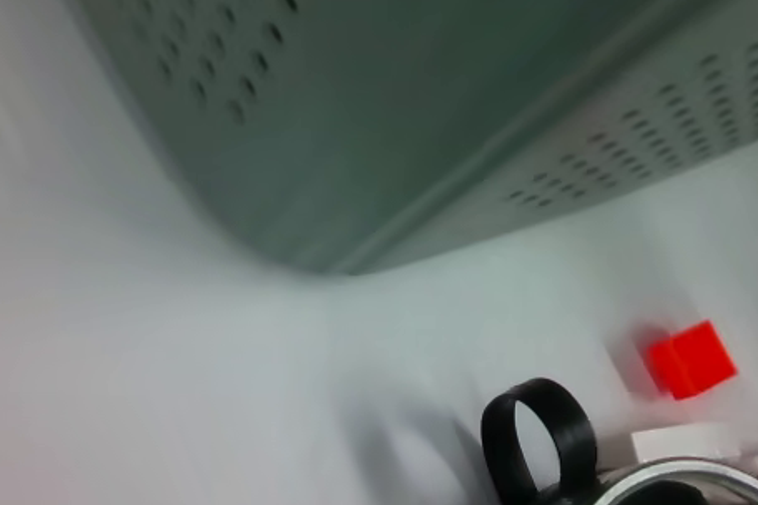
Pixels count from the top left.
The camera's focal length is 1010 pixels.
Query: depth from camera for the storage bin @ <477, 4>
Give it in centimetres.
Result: It's roughly 13.3 centimetres from the lens.
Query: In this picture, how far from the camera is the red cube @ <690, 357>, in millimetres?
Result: The depth is 267 millimetres.
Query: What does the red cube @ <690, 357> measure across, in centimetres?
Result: Best guess: 1.9 centimetres.
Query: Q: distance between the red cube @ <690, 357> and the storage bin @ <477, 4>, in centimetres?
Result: 16.8 centimetres or so.
